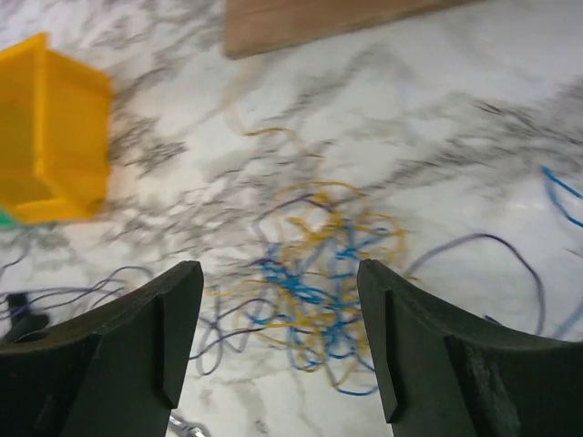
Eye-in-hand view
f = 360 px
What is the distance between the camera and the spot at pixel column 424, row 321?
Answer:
82 mm
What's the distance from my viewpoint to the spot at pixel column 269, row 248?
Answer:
306 mm
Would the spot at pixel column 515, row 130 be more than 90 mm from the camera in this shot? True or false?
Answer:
True
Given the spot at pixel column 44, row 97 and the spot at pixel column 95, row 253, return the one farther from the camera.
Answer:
The spot at pixel column 95, row 253
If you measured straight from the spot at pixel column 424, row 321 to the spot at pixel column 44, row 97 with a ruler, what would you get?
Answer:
398 mm
